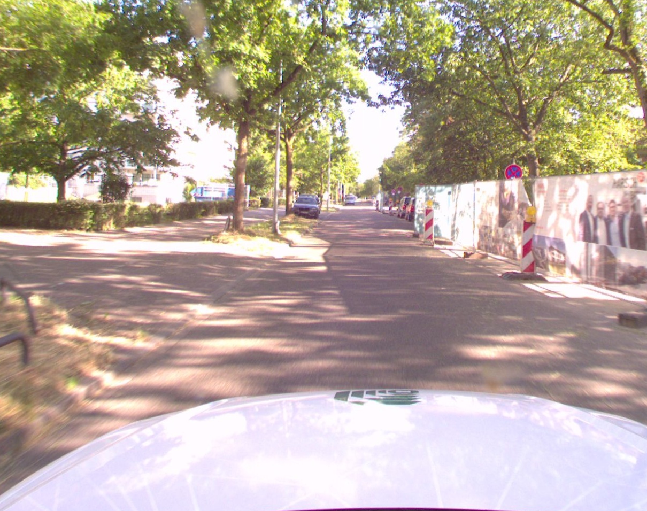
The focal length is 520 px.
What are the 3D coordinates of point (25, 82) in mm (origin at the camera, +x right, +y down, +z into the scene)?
(-7932, -4641, 14321)

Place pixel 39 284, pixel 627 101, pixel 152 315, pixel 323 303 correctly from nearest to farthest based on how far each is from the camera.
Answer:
pixel 152 315
pixel 323 303
pixel 39 284
pixel 627 101

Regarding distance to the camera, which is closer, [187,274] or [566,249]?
[566,249]

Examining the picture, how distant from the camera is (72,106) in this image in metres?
19.1

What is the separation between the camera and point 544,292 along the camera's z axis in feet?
27.8

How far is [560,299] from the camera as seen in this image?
7.76 meters

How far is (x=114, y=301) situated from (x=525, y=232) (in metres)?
7.27

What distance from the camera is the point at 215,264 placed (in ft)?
37.2

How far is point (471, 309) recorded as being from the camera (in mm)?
7055

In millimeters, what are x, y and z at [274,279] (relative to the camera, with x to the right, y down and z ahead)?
(-861, 417, 9885)

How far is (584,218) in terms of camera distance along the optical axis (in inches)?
310

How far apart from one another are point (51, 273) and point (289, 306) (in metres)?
4.42

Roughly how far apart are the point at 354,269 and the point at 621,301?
205 inches

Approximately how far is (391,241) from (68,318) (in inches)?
500

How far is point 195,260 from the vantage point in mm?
11661

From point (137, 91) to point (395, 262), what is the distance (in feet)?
59.2

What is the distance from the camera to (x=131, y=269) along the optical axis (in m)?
10.2

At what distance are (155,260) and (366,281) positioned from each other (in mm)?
4636

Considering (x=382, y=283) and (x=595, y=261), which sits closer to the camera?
(x=595, y=261)

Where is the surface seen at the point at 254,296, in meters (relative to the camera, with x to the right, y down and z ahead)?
(-1.02, 0.60, 8.34)

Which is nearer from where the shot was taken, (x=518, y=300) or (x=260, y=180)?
(x=518, y=300)

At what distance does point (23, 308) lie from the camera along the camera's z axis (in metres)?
6.17

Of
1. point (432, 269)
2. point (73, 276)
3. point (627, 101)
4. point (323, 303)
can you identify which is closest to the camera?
point (323, 303)
